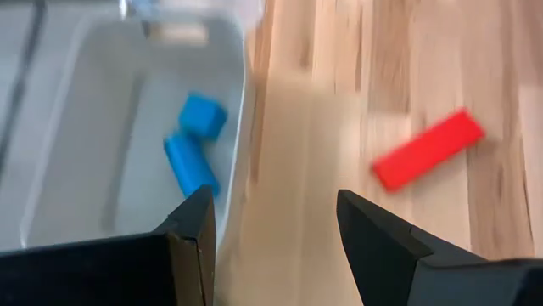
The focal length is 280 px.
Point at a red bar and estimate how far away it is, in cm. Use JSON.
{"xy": [428, 149], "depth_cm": 22.3}
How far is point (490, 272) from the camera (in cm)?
4.0
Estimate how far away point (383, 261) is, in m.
0.070
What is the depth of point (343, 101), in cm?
25.6
